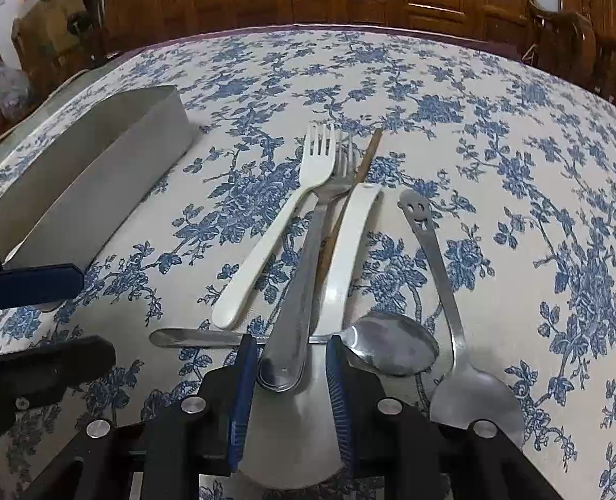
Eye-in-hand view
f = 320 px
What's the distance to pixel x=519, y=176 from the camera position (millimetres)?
199 millimetres

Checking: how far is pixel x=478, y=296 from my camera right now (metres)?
0.146 metres

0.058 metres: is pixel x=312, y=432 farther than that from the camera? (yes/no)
yes

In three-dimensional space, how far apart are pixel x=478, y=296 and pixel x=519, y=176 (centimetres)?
12.1 centimetres

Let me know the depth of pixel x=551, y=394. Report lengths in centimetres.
10.8 centimetres

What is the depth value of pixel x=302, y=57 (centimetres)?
38.0 centimetres

